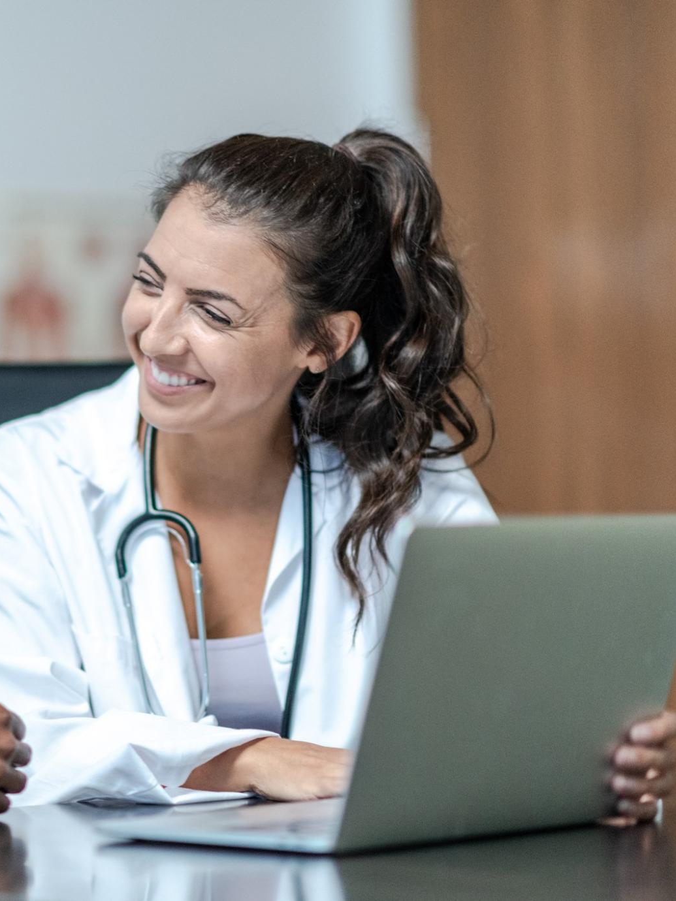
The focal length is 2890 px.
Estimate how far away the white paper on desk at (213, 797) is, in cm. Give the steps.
Edges: (169, 795), (252, 795)
Actual span ~ 5.9 cm
Apparent span = 252 - 169 = 83 px
Depth = focal length * actual span / apparent span = 2890 * 5.9 / 83 = 205.4 cm
